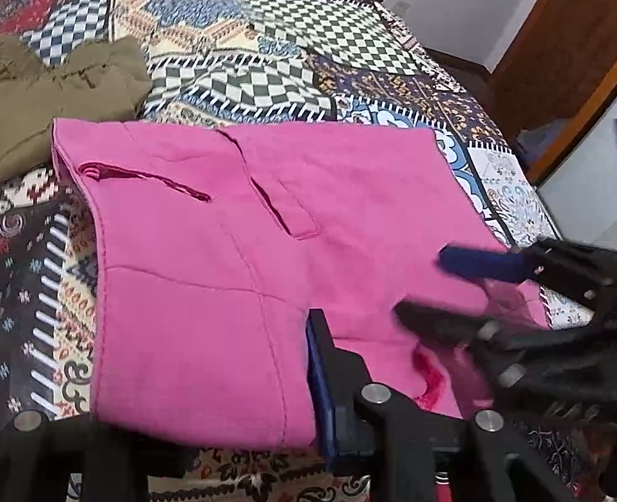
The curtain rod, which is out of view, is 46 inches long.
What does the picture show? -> Black gripper fingers are handling a pink garment on a patterned bedspread, with an olive-brown cloth nearby.
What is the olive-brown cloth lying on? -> The olive-brown cloth is lying on the patterned bedspread.
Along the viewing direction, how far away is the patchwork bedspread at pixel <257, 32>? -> 37cm
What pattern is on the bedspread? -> It has a patchwork-style pattern with checks, stripes and ornate floral designs.
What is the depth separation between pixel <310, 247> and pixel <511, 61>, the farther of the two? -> 169cm
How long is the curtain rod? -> The curtain rod is 46 inches long.
